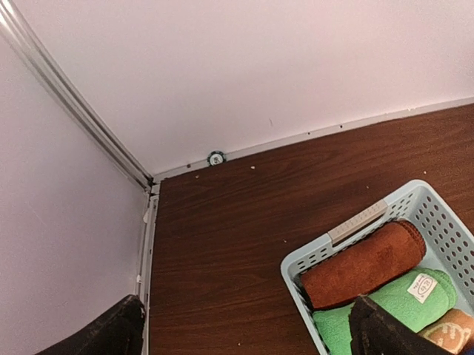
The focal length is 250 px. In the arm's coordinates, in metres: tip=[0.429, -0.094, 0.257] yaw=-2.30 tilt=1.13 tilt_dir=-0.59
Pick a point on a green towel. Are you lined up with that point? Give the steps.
Green towel: pixel (392, 297)
Spot straight below the gripper: (298, 340)
Gap right in the image ≈ 0.113 m
Gap up in the image ≈ 0.026 m
Image right, in the arm's axes = (cos(yaw), sin(yaw)) = (cos(-2.30), sin(-2.30)) = (-0.666, -0.746)
Image up, in the arm's axes = (-sin(yaw), cos(yaw)) = (0.746, -0.666)
Move = gap right × image right + gap up × image up = 0.113 × (-0.666, -0.746) + 0.026 × (0.746, -0.666) = (-0.056, -0.102) m
Goal = tip + move = (0.429, -0.094) + (-0.056, -0.102) = (0.373, -0.196) m
Distance to move = √((-0.056)² + (-0.102)²) = 0.116 m
Lined up (within 0.02 m)? 0.116 ≥ 0.02, so no
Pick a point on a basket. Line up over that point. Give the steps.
Basket: pixel (415, 203)
Spot straight below the gripper: (298, 340)
Gap right in the image ≈ 0.180 m
Gap up in the image ≈ 0.138 m
Image right, in the arm's axes = (cos(yaw), sin(yaw)) = (cos(-2.30), sin(-2.30)) = (-0.666, -0.746)
Image up, in the arm's axes = (-sin(yaw), cos(yaw)) = (0.746, -0.666)
Move = gap right × image right + gap up × image up = 0.180 × (-0.666, -0.746) + 0.138 × (0.746, -0.666) = (-0.017, -0.226) m
Goal = tip + move = (0.429, -0.094) + (-0.017, -0.226) = (0.412, -0.320) m
Distance to move = √((-0.017)² + (-0.226)²) = 0.227 m
Lined up to begin with (within 0.02 m)? 0.227 ≥ 0.02, so no
